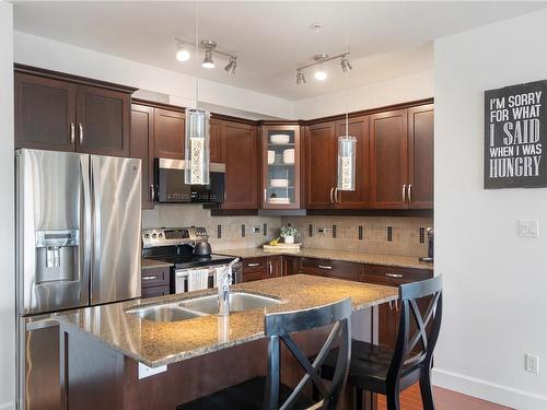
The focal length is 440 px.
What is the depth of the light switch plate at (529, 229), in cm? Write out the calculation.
Edge pixels: (517, 228), (538, 228)
Real span ≈ 14.0 cm
Span in the image = 538 − 517 = 21 px
Distance from the camera = focal length × real span / span in the image = 440 × 14.0 / 21 = 293.3 cm
